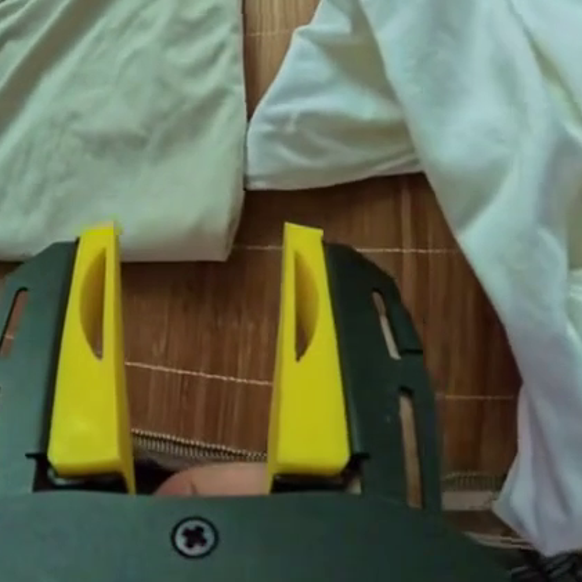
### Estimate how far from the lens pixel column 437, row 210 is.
19.2 cm.

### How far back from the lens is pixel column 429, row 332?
18.8 cm.

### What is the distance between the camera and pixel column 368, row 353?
8.4 cm.

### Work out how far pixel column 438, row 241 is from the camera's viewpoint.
19.1 cm.

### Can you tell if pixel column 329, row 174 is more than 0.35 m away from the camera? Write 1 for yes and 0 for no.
0

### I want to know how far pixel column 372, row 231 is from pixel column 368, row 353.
12.3 cm.

